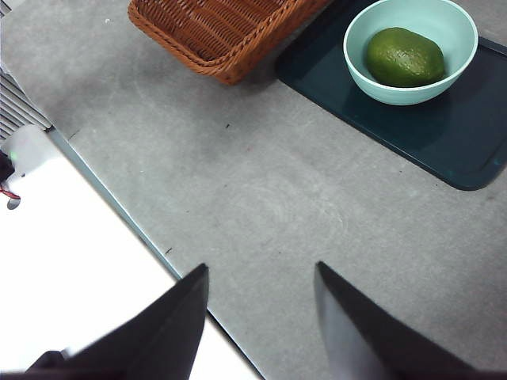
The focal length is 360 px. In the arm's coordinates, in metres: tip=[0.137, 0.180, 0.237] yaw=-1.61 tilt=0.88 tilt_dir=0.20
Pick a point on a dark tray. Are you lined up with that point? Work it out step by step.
Dark tray: at (466, 143)
Going straight down, the gripper lands at: (327, 334)
Gap right in the picture ≈ 0.148 m
Gap up in the picture ≈ 0.168 m
Picture right, in the arm's axes = (cos(yaw), sin(yaw)) = (cos(-1.61), sin(-1.61)) = (-0.039, -0.999)
Picture up, in the arm's axes = (-sin(yaw), cos(yaw)) = (0.999, -0.039)
Move = gap right × picture right + gap up × picture up = 0.148 × (-0.039, -0.999) + 0.168 × (0.999, -0.039) = (0.162, -0.154) m
New position = tip + move = (0.137, 0.180) + (0.162, -0.154) = (0.299, 0.026) m
Length of the move = √(0.162² + (-0.154)²) = 0.224 m
Lined up (within 0.02 m)? 0.224 ≥ 0.02, so no
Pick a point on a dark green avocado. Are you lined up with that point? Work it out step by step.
Dark green avocado: at (404, 56)
Going straight down, the gripper lands at: (327, 334)
Gap right in the picture ≈ 0.099 m
Gap up in the picture ≈ 0.241 m
Picture right, in the arm's axes = (cos(yaw), sin(yaw)) = (cos(-1.61), sin(-1.61)) = (-0.039, -0.999)
Picture up, in the arm's axes = (-sin(yaw), cos(yaw)) = (0.999, -0.039)
Move = gap right × picture right + gap up × picture up = 0.099 × (-0.039, -0.999) + 0.241 × (0.999, -0.039) = (0.237, -0.108) m
New position = tip + move = (0.137, 0.180) + (0.237, -0.108) = (0.374, 0.072) m
Length of the move = √(0.237² + (-0.108)²) = 0.260 m
Lined up (within 0.02 m)? 0.260 ≥ 0.02, so no
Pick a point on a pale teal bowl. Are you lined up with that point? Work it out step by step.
Pale teal bowl: at (356, 63)
Going straight down, the gripper lands at: (327, 334)
Gap right in the picture ≈ 0.056 m
Gap up in the picture ≈ 0.257 m
Picture right, in the arm's axes = (cos(yaw), sin(yaw)) = (cos(-1.61), sin(-1.61)) = (-0.039, -0.999)
Picture up, in the arm's axes = (-sin(yaw), cos(yaw)) = (0.999, -0.039)
Move = gap right × picture right + gap up × picture up = 0.056 × (-0.039, -0.999) + 0.257 × (0.999, -0.039) = (0.255, -0.066) m
New position = tip + move = (0.137, 0.180) + (0.255, -0.066) = (0.392, 0.114) m
Length of the move = √(0.255² + (-0.066)²) = 0.263 m
Lined up (within 0.02 m)? 0.263 ≥ 0.02, so no
